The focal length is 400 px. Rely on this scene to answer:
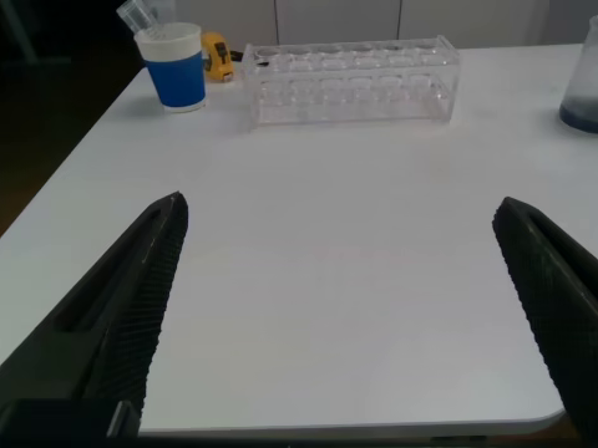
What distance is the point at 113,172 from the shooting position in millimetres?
415

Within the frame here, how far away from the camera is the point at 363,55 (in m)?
0.457

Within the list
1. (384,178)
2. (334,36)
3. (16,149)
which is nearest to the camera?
(384,178)

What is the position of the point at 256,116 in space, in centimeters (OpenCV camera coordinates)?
(-5.0, -12.6, 47.1)

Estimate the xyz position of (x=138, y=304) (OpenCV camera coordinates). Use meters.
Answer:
(-0.034, 0.017, 0.085)

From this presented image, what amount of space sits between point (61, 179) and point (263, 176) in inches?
8.18

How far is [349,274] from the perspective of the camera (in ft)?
0.957

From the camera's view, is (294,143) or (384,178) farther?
(294,143)

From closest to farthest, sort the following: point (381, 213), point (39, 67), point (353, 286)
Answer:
point (353, 286)
point (381, 213)
point (39, 67)

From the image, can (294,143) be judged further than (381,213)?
Yes

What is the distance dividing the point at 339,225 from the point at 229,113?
25.2 cm

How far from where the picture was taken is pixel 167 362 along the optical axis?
0.246 metres

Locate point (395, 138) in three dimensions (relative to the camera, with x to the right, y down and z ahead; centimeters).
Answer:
(10.5, -9.3, 43.6)

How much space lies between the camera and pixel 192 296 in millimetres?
284

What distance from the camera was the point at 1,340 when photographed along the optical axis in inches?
10.43

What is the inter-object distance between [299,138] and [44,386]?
0.404 metres

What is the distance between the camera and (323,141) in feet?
1.441

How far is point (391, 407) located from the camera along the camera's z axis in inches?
8.53

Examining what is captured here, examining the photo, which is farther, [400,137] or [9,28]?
[9,28]

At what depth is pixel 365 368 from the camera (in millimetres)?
235

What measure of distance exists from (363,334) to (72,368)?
20.7 centimetres

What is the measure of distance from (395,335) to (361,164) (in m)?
0.197

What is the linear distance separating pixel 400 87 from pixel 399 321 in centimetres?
29.0
